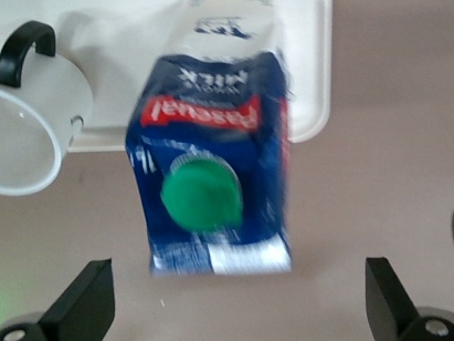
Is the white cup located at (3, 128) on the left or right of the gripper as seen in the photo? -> left
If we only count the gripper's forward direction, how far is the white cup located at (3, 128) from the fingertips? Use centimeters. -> 19
